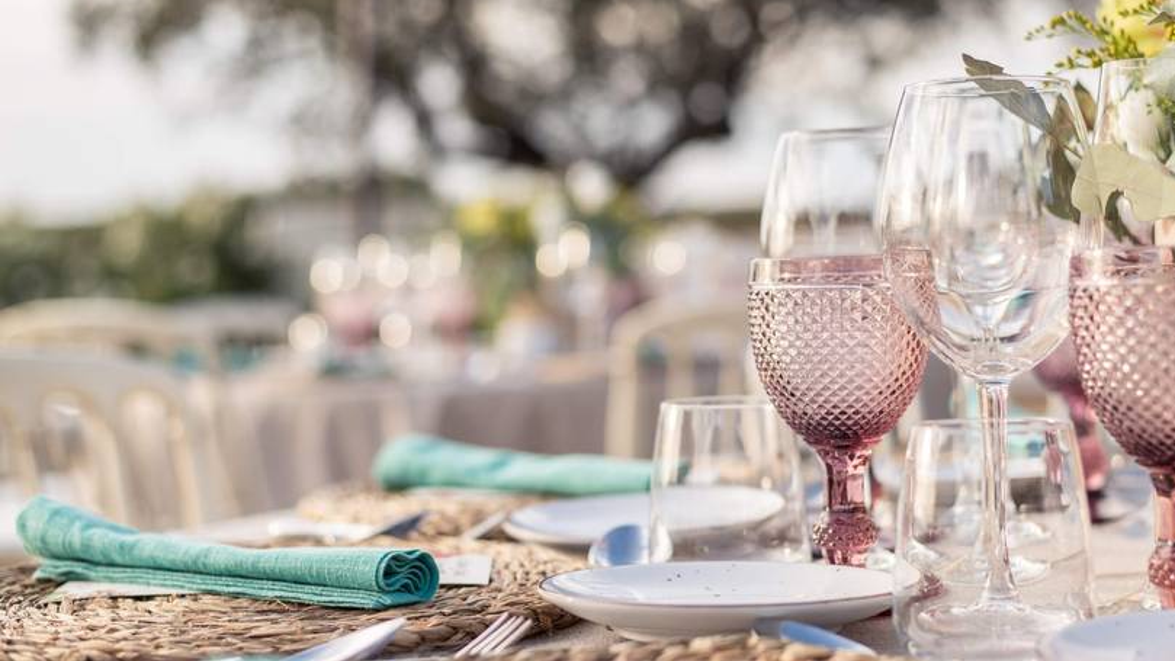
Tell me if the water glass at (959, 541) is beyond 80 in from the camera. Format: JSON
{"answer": false}
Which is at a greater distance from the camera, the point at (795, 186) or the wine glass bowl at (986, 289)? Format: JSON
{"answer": "point at (795, 186)"}
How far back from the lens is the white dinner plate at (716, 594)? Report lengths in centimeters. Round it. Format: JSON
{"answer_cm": 97}
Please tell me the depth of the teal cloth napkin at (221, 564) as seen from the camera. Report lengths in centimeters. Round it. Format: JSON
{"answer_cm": 106}
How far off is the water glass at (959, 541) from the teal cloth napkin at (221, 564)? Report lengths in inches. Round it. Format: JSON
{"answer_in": 13}
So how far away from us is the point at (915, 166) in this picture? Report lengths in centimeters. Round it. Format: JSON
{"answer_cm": 94}
